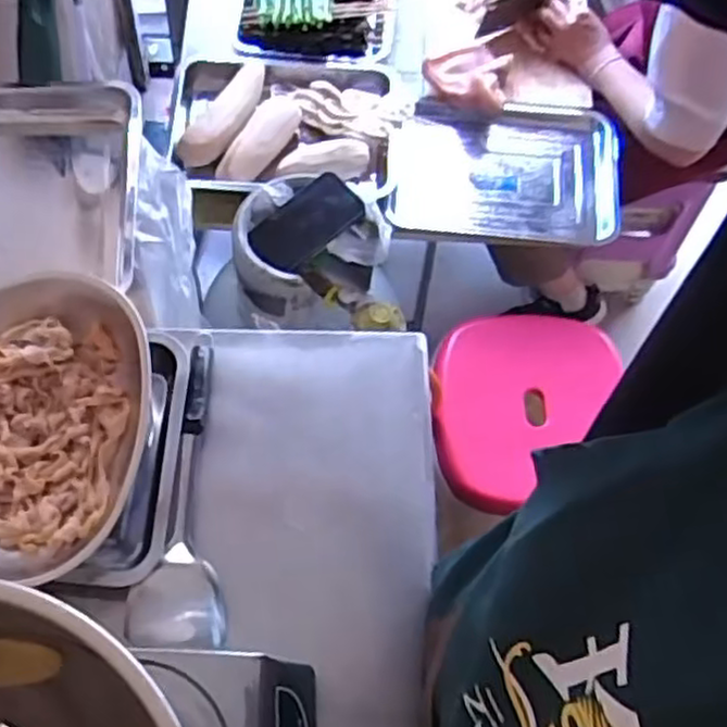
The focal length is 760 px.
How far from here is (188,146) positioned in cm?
121.6

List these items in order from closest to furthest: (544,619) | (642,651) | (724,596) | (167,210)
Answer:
(724,596)
(642,651)
(544,619)
(167,210)

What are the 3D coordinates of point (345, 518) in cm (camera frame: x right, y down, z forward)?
(-2.0, 16.7, 80.2)

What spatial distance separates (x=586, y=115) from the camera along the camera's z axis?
4.471 ft

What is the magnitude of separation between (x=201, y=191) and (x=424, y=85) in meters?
0.42

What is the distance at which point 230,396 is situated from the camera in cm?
79.3

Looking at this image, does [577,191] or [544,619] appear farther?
[577,191]

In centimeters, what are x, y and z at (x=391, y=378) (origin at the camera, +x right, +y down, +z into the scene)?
(2.9, 1.9, 84.6)

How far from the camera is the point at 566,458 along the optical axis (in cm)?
35.9

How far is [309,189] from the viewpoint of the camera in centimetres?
104.6

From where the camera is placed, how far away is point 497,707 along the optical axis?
367 mm

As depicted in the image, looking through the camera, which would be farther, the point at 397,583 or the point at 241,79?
the point at 241,79

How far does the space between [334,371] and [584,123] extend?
0.75m

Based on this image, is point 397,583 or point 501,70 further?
point 501,70

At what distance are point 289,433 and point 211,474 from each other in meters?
0.10

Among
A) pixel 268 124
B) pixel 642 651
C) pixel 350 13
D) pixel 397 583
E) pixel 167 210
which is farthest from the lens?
pixel 350 13

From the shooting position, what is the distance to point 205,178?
3.770 ft

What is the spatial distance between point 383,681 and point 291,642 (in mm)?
100

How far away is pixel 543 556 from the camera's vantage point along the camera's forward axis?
35.4cm

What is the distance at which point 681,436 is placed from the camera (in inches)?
11.50

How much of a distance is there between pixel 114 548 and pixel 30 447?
0.420ft

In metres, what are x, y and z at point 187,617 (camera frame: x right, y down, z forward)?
(-0.176, 0.256, 0.722)

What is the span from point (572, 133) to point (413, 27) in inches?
12.61
